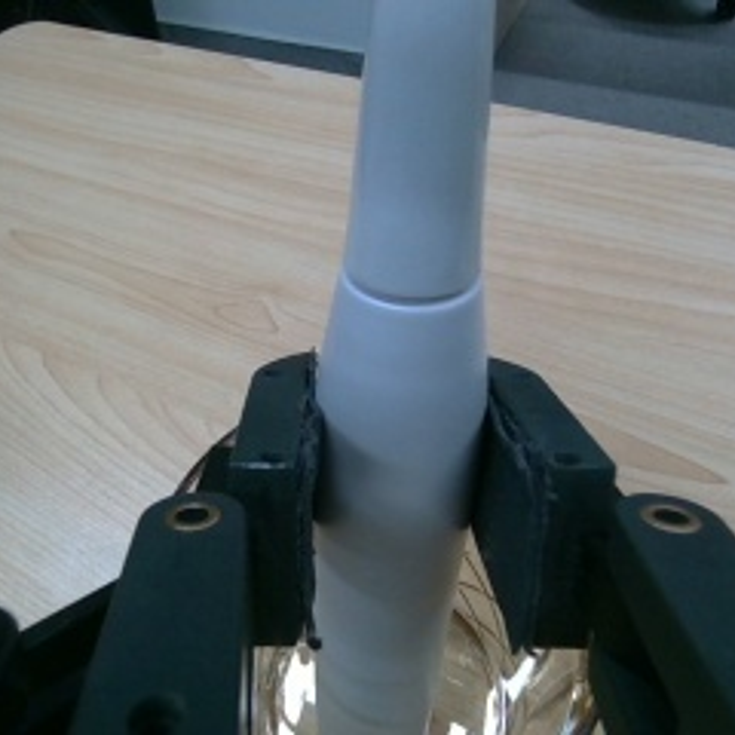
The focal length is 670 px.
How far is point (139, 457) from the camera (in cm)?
24.5
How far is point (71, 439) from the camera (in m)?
0.253
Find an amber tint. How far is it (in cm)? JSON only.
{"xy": [482, 675], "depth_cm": 18.4}
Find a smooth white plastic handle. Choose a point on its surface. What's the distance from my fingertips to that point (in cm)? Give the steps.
Where the fingertips would meet: at (385, 405), depth ≈ 11.2 cm
Smooth white plastic handle: at (405, 307), depth ≈ 8.0 cm
Forward = object depth - fingertip depth = 8.0 - 11.2 = -3.2 cm
Right of the fingertips ≈ 0.0 cm
Down from the fingertips ≈ -1.4 cm
Total distance = √(forward² + right² + down²) = √((-3.2)² + 0.0² + (-1.4)²) = 3.5 cm
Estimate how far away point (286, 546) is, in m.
0.076
